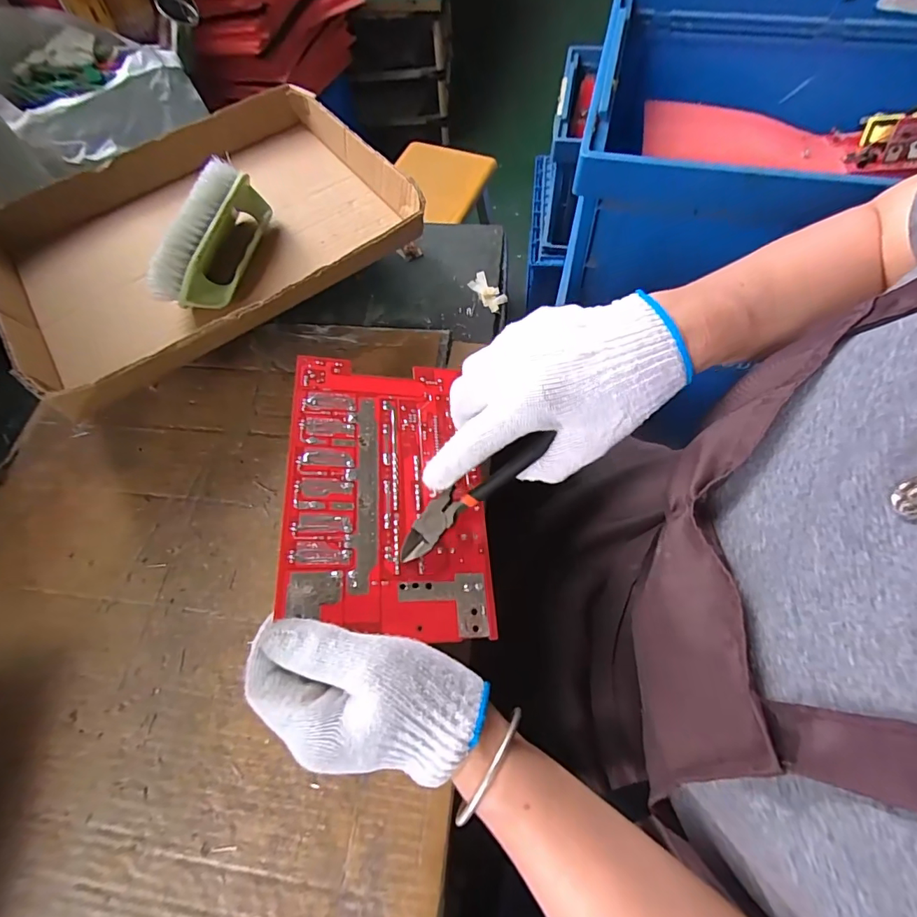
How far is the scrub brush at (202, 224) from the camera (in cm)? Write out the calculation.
Edges: (245, 173), (179, 305)
True size across the line of sight: about 11.5 cm
Size in pixels = sqrt((245 - 179)^2 + (305 - 173)^2) = 148 px
Focal length: about 470 px
Distance = focal length * true size / size in pixels = 470 * 11.5 / 148 = 36.5 cm
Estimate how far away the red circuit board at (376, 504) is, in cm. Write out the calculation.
Edges: (421, 366), (421, 640)
True size across the line of sight: about 18.2 cm
Size in pixels = 640 - 366 = 274 px
Distance = focal length * true size / size in pixels = 470 * 18.2 / 274 = 31.2 cm
